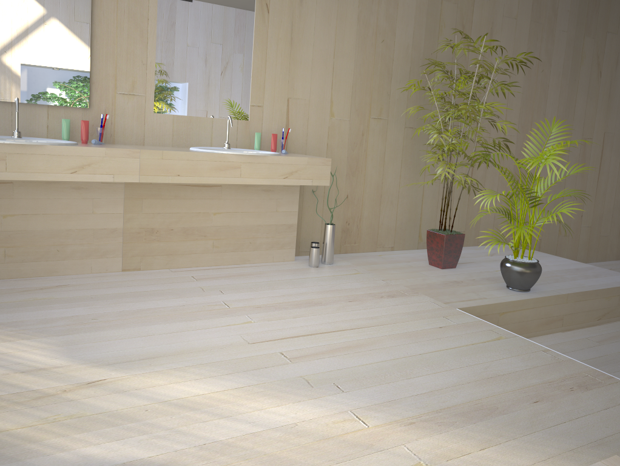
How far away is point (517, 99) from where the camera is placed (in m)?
4.94

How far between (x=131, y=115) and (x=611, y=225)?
531cm

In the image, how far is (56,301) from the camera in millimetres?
2724

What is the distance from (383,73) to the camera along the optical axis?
4.15 meters

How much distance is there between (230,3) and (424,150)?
1776mm

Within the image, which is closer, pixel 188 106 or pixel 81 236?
pixel 81 236

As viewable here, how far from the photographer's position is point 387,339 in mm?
2538

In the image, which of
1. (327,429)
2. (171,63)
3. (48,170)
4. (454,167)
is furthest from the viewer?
(454,167)

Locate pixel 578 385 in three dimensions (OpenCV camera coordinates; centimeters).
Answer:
(108, 61, 219)

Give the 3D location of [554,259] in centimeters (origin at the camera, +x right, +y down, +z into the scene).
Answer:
(212, 22, 469)

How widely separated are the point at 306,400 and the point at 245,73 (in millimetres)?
2412

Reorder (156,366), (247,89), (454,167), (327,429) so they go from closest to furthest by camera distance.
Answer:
(327,429), (156,366), (247,89), (454,167)

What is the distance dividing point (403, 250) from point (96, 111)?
266 cm

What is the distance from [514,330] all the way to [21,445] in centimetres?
277

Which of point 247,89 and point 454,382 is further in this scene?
point 247,89

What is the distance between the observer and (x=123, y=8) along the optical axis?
315 centimetres

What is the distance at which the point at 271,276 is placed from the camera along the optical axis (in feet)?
11.4

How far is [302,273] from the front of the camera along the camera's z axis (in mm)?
3594

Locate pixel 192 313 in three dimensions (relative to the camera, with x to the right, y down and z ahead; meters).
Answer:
(-0.58, 0.40, 2.68)

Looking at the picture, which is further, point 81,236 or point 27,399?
point 81,236

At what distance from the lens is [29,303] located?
8.74 ft

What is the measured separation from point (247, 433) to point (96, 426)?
454 millimetres

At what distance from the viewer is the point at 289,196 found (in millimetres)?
3795
